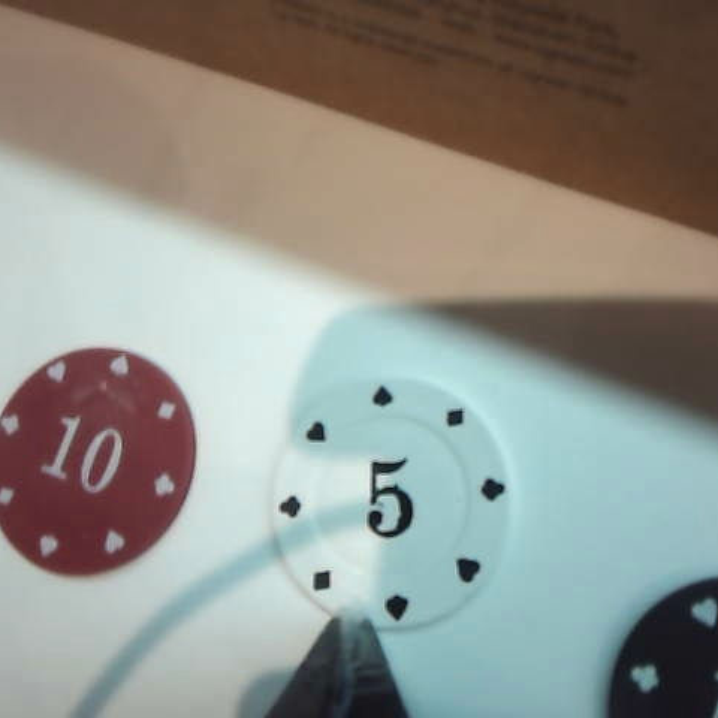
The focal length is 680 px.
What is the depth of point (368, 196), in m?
0.119
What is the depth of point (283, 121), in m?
0.125
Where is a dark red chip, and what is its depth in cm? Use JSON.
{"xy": [91, 462], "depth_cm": 11.8}
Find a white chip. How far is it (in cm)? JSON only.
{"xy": [391, 501], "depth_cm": 10.9}
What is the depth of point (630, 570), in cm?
10.1
